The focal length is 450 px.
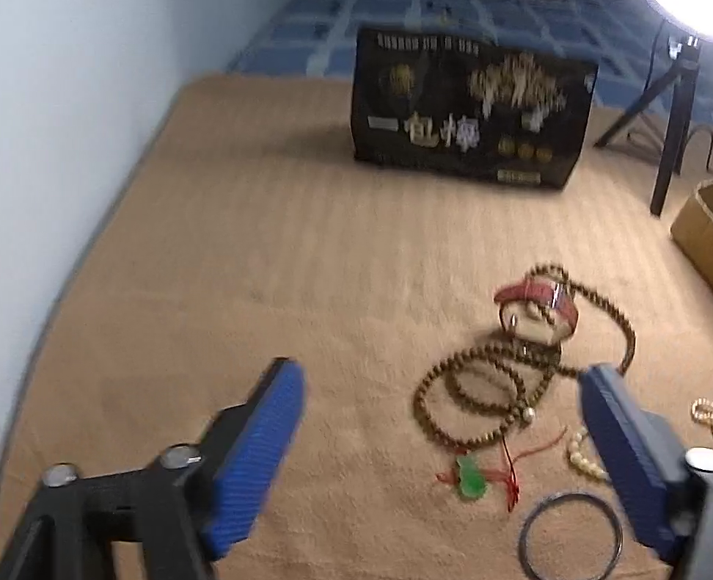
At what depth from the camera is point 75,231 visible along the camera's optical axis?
38.3 cm

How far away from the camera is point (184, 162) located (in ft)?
1.52

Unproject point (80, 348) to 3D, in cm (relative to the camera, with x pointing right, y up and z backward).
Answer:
(-23.1, -5.2, -32.1)

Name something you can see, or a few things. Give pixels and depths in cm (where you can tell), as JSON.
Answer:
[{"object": "red strap watch", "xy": [539, 300], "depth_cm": 28.8}, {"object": "cream bracelet", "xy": [583, 458]}, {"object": "tan blanket", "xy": [290, 256], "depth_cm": 38.1}, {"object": "brown bead necklace", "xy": [480, 388]}, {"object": "dark bangle", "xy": [570, 542]}]

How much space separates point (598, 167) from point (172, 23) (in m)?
0.57

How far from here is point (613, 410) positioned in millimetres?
84

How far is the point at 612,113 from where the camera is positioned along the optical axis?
0.55m

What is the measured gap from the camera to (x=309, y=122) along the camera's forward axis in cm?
51.1

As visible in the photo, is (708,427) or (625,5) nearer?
(708,427)

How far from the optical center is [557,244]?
38.8cm

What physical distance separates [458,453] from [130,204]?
15.13 inches

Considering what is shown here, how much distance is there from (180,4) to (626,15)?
4.087ft

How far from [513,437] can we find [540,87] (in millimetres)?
313

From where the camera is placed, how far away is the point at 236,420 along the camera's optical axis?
92 millimetres

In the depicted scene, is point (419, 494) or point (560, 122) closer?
point (419, 494)

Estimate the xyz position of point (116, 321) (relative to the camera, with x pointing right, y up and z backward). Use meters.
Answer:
(-0.201, -0.030, -0.338)

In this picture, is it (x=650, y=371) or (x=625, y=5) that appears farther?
(x=625, y=5)

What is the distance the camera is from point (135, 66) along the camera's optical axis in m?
0.42
